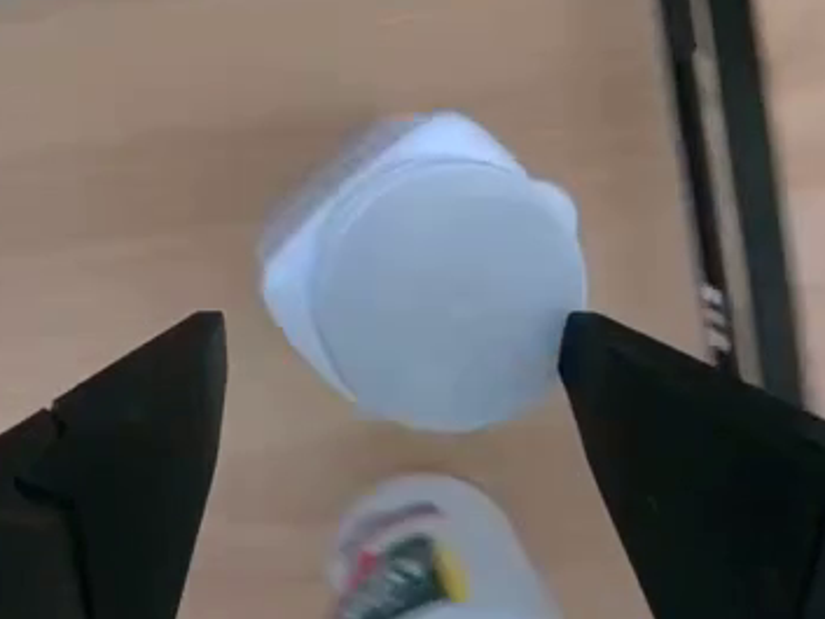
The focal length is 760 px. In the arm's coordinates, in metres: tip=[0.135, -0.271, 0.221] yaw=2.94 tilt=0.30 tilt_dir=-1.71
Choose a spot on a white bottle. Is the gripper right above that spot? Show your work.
White bottle: at (428, 566)
Going straight down, the gripper lands at: (406, 339)
Error right in the picture ~ 0.008 m
Error up in the picture ~ -0.056 m
Picture right, in the arm's axes = (cos(yaw), sin(yaw)) = (cos(2.94), sin(2.94)) = (-0.980, 0.200)
Picture up, in the arm's axes = (-sin(yaw), cos(yaw)) = (-0.200, -0.980)
Move = error right * picture right + error up * picture up = 0.008 * (-0.980, 0.200) + (-0.056) * (-0.200, -0.980) = (0.003, 0.056) m
New position = tip + move = (0.135, -0.271) + (0.003, 0.056) = (0.138, -0.215) m
Distance to move = sqrt(0.003**2 + 0.056**2) = 0.056 m
Lined up (within 0.02 m)? 0.056 >= 0.02, so no
